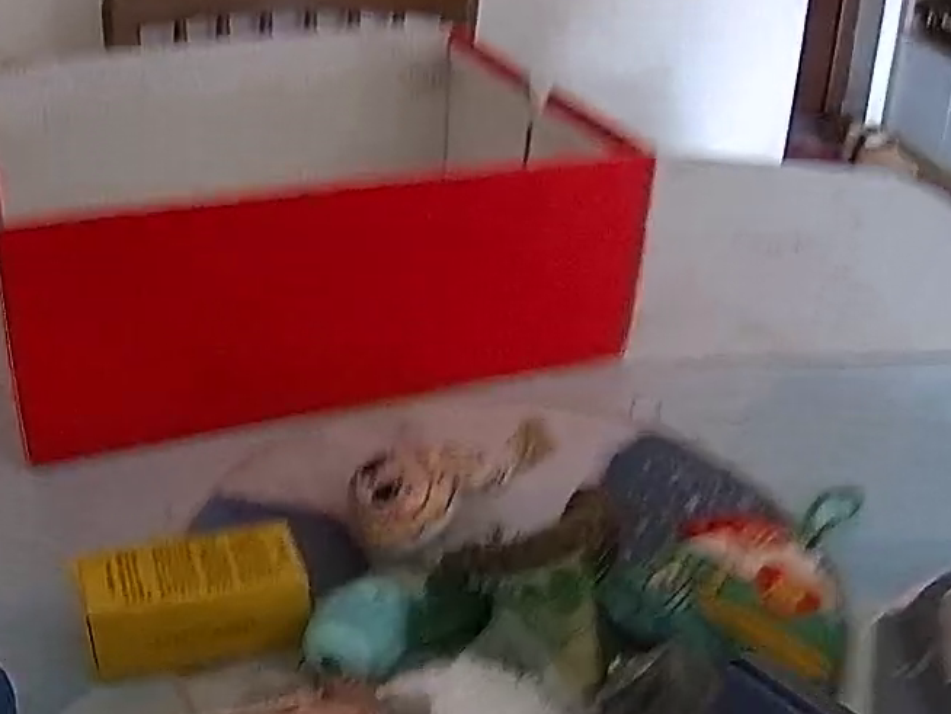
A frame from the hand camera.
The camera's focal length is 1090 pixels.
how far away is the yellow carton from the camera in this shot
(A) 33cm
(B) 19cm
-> (A) 33cm
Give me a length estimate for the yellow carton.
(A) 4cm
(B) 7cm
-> (B) 7cm
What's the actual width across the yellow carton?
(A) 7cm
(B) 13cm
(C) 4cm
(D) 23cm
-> (C) 4cm
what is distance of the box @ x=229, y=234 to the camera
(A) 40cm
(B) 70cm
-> (A) 40cm
